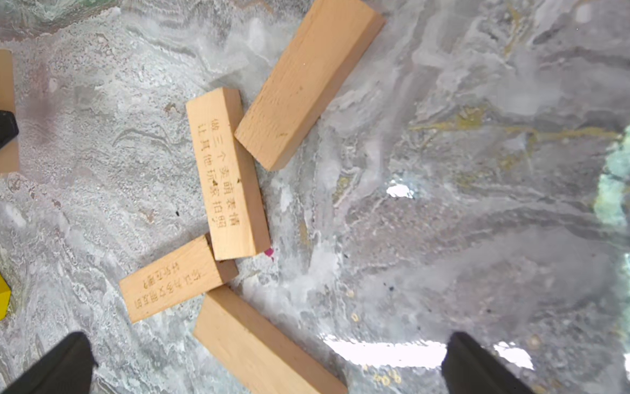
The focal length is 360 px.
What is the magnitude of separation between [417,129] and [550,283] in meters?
0.064

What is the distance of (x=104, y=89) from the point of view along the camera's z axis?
0.699ft

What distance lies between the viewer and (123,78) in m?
0.205

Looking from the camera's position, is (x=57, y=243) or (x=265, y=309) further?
(x=57, y=243)

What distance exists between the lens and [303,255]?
0.174 m

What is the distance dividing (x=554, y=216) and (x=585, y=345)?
3.9 cm

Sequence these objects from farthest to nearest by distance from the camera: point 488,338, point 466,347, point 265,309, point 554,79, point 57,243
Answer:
point 57,243 → point 265,309 → point 488,338 → point 554,79 → point 466,347

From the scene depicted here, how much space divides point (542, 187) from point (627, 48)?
4.5cm

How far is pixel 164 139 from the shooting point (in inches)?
7.80

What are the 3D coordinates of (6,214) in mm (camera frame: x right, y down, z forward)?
(-262, 15, 277)

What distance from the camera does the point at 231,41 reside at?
6.81 inches

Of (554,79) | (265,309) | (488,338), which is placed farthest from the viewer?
(265,309)

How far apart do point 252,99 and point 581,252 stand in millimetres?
136

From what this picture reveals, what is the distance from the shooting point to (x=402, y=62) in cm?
14.5

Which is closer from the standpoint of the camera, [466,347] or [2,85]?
[466,347]

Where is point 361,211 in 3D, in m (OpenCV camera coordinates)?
(0.018, 0.005, 0.160)

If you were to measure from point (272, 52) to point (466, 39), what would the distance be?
8.0cm

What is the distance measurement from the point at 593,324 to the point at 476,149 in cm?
6.2

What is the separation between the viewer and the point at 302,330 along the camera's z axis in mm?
181

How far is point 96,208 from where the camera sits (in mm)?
229

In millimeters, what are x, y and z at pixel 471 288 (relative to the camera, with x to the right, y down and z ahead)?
(56, 30, 149)

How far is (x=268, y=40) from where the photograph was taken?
0.165 m

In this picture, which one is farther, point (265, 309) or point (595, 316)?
point (265, 309)
